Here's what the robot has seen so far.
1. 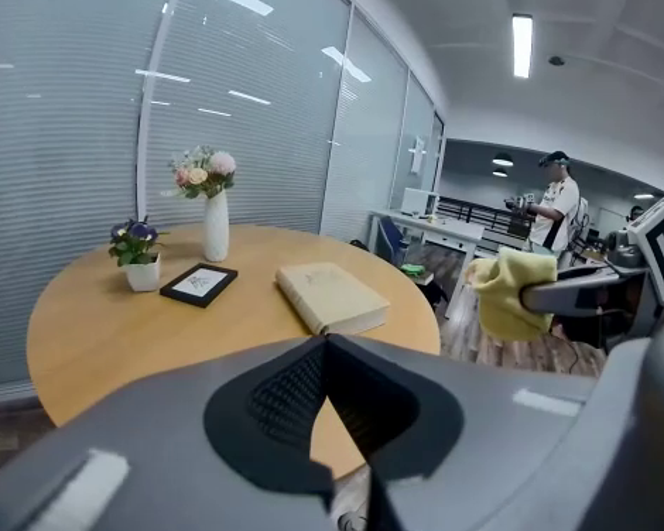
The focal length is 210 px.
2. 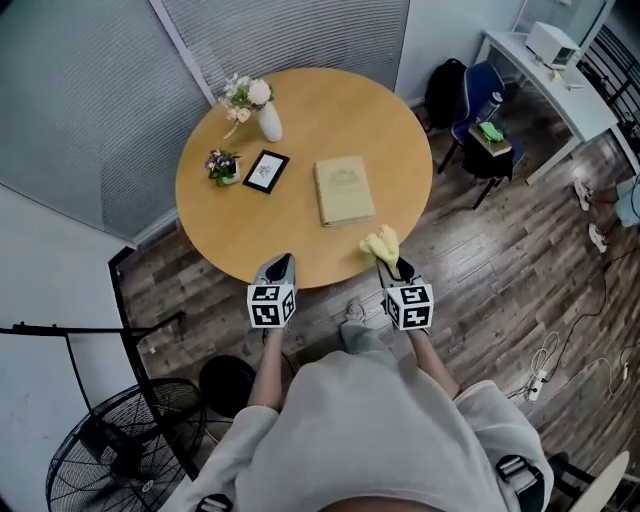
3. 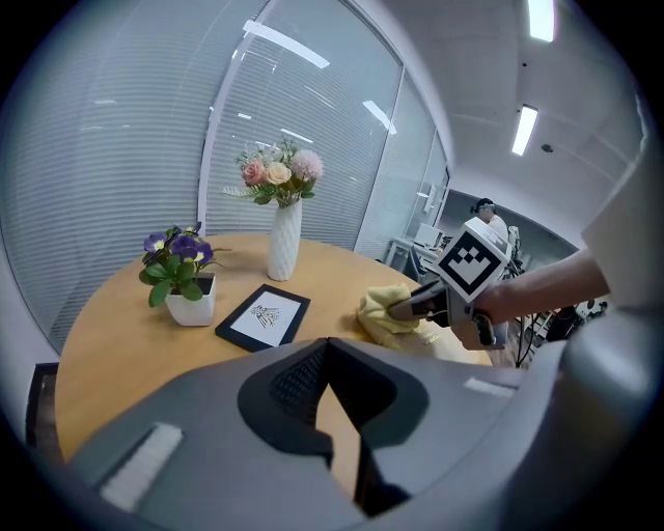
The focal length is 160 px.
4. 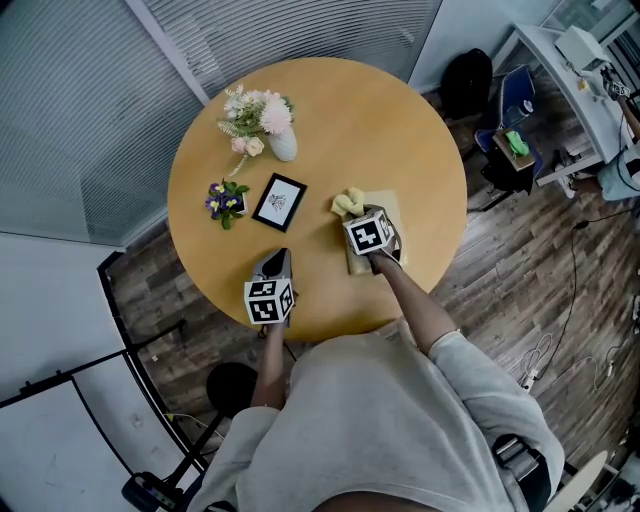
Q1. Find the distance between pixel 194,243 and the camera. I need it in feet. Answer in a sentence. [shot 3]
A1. It's about 0.5 feet away.

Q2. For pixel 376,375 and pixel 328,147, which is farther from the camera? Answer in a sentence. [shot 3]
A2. It's pixel 328,147.

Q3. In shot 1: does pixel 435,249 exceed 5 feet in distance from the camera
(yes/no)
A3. yes

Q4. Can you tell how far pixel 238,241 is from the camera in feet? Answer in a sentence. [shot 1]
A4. I'd say 2.5 feet.

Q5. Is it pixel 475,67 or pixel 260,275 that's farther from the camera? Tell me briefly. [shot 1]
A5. pixel 475,67

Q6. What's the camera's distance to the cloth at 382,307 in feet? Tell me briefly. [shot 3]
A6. Somewhere near 0.9 feet.

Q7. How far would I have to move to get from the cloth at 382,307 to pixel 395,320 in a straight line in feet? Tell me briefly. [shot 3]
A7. Close to 0.1 feet.

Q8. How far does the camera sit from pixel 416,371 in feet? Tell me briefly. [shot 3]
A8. Approximately 0.2 feet.

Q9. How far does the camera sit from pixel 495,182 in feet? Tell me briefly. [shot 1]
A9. Maybe 11.1 feet.

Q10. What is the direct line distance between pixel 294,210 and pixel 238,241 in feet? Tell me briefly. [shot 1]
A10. Approximately 2.0 feet.

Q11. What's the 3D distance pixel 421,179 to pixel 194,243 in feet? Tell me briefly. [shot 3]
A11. Best guess: 7.9 feet.

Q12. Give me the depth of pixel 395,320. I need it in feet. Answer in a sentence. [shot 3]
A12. I'd estimate 0.8 feet.

